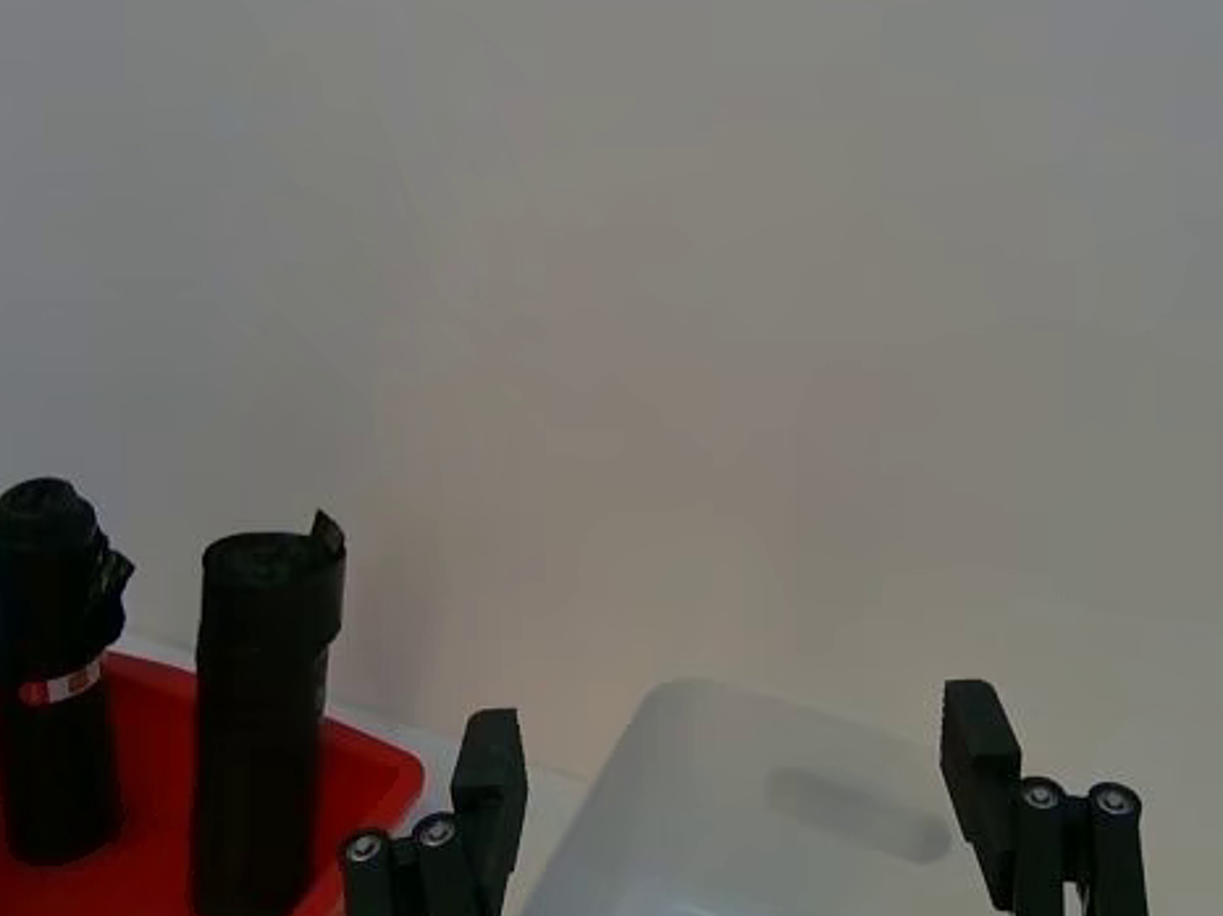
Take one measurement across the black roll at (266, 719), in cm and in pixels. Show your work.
True size ≈ 4.3 cm
Edge pixels: (198, 715), (318, 723)
Apparent size = √((318 - 198)² + (723 - 715)²) = 120 px
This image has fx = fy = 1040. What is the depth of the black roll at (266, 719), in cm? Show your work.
Distance = focal length × true size / apparent size = 1040 × 4.3 / 120 = 37.3 cm
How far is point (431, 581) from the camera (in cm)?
50.2
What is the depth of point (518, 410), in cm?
46.1
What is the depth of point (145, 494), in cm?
52.2
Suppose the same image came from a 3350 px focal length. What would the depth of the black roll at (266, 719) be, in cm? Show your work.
Distance = focal length × true size / apparent size = 3350 × 4.3 / 120 = 120.0 cm
